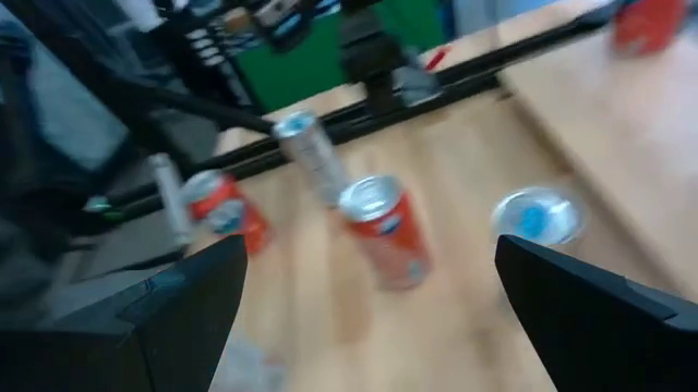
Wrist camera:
Splitting the image with a vertical line between the red cola can at pixel (219, 205) and the orange can at pixel (374, 200), is the red cola can at pixel (219, 205) in the left or right part?
left
If this photo were mirrored by mistake, on which side of the orange can at pixel (374, 200) would the red cola can at pixel (219, 205) appear, right or left?
right
